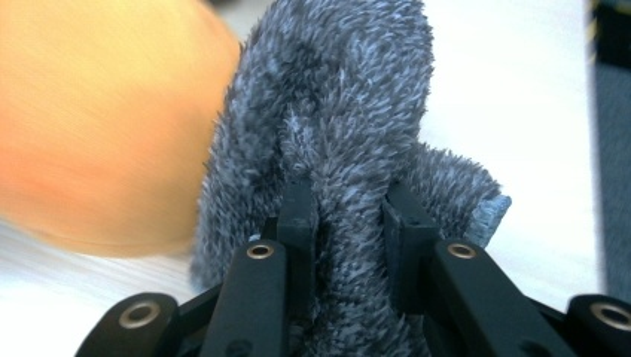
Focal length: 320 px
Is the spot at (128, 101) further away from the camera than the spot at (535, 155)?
No.
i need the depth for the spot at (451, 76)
Around 23.4 cm.
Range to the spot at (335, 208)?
Around 8.7 cm.
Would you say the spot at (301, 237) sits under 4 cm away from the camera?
No.
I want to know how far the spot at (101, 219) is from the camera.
Around 12.2 cm.
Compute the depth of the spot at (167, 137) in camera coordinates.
Around 12.2 cm.
